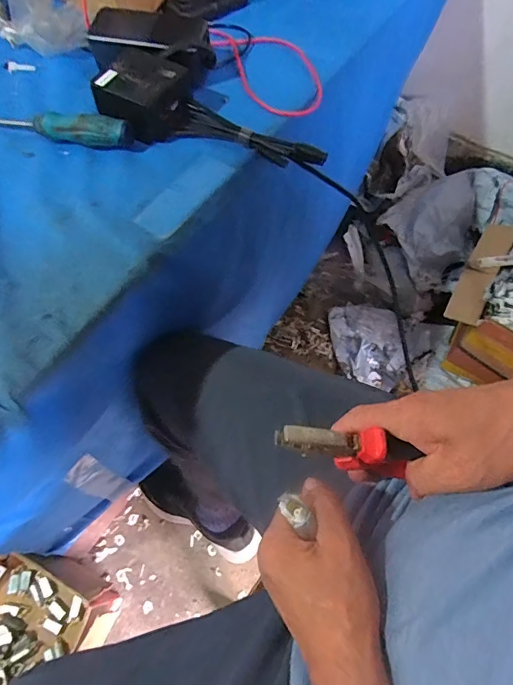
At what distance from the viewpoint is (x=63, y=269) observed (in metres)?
0.393

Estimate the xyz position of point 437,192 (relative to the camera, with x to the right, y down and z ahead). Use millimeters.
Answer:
(400, -332, 985)

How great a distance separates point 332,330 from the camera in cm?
107.6

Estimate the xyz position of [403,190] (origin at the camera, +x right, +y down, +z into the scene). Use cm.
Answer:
(32.4, -33.5, 98.5)

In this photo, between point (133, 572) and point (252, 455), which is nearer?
point (252, 455)

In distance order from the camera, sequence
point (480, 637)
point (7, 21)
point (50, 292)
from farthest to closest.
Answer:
point (7, 21) → point (50, 292) → point (480, 637)

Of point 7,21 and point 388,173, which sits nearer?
point 7,21

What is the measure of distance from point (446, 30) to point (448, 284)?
19.24 inches

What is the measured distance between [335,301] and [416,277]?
197mm

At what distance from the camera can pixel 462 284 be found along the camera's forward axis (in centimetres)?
88.6

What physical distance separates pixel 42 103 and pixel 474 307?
2.533ft

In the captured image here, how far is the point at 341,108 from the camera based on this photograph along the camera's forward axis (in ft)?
2.673

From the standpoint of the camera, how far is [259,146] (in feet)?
1.519

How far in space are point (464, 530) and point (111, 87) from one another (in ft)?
1.613

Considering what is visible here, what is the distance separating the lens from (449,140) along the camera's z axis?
97.1 centimetres

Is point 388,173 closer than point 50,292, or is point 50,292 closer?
point 50,292

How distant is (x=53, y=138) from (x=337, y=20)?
1.518 feet

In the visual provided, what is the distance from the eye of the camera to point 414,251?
103.2cm

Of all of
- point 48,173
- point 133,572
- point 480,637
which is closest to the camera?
point 480,637

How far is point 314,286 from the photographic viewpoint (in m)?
1.113

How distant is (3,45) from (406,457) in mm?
663

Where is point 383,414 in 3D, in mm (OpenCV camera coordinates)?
(86, 49, 302)

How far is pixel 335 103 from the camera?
2.629 feet
